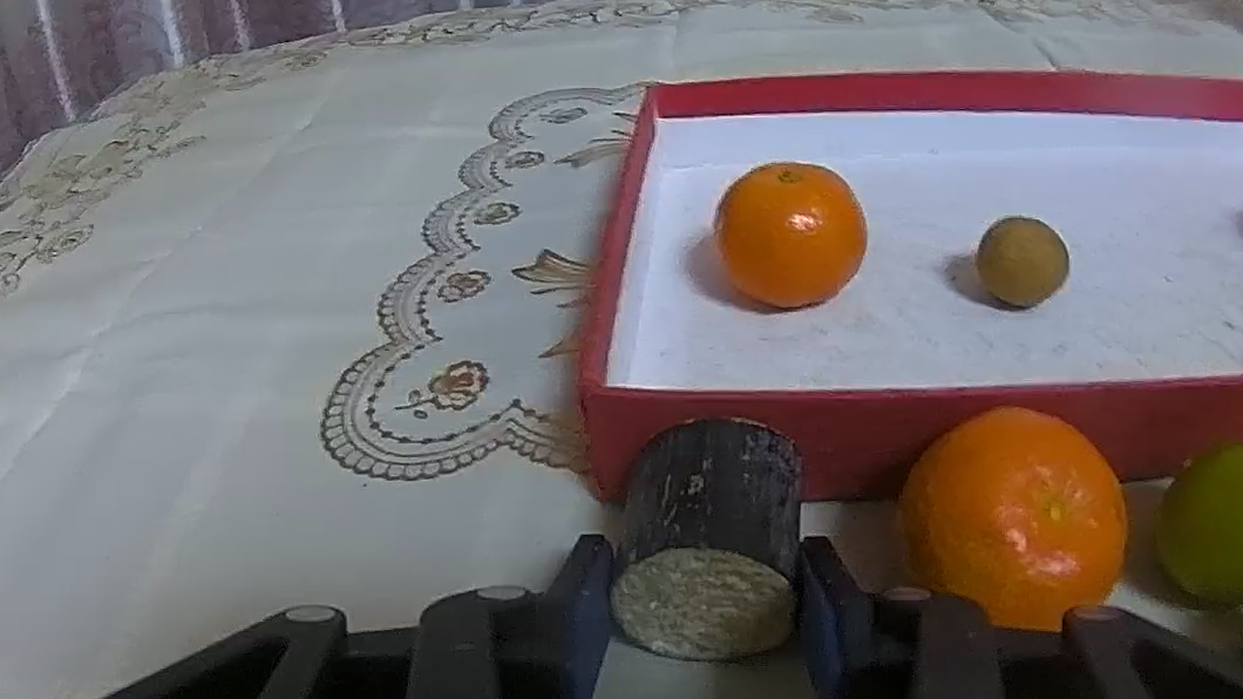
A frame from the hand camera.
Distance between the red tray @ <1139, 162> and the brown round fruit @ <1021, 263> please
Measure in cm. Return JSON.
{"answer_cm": 13.2}
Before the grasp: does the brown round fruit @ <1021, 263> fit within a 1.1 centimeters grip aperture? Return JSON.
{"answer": false}
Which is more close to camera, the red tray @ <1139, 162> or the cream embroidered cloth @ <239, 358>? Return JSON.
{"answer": "cream embroidered cloth"}
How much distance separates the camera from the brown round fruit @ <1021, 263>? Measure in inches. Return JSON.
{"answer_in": 9.1}
